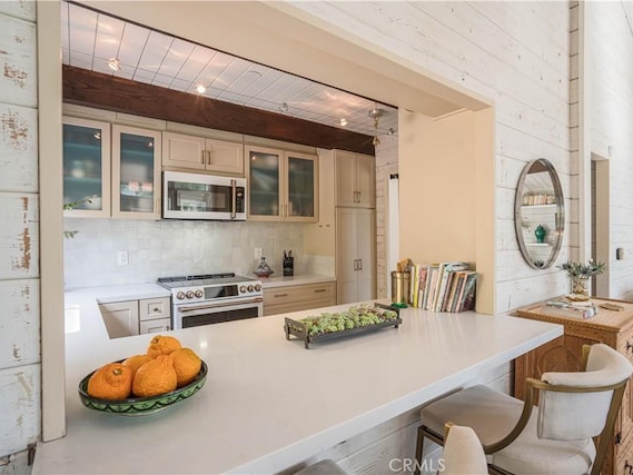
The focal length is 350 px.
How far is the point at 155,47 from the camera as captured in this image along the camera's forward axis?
2214 mm

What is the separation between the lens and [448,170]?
2019mm

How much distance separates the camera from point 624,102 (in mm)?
3691

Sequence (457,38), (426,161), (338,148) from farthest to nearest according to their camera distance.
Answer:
(338,148) > (426,161) > (457,38)

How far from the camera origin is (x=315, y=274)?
411 cm

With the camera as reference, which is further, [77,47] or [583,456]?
[77,47]

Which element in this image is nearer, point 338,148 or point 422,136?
point 422,136

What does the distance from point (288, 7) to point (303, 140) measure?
2.62 metres

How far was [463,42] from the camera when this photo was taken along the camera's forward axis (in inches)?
66.9

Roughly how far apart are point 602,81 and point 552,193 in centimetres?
169

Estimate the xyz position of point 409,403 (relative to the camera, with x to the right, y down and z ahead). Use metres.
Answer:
(0.25, 0.44, 0.93)

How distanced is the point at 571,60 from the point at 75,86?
141 inches

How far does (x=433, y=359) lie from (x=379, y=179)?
320 cm

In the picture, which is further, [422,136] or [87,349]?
[422,136]

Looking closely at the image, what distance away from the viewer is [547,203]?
7.52ft

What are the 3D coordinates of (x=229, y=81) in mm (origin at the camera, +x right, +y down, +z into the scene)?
(-687, -1230, 2744)

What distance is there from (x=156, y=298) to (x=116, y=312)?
29 cm

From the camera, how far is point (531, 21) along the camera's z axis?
218cm

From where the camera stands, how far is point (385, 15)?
1.34m

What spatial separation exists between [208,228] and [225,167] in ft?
2.20

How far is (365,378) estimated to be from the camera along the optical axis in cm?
102

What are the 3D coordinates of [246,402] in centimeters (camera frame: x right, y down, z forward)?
(-18, 41, 88)

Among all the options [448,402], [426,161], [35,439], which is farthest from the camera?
[426,161]
